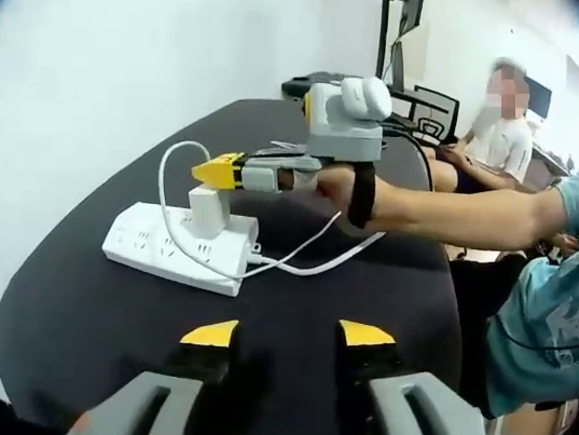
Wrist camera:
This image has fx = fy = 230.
Of the power strip at 156,252 and point 309,181, nearest the camera position is point 309,181.
The camera's distance to point 318,155 comes out to 18.6 cm.
The offset in depth of point 244,137 relative to the counter at 292,297 is 31.7 cm.
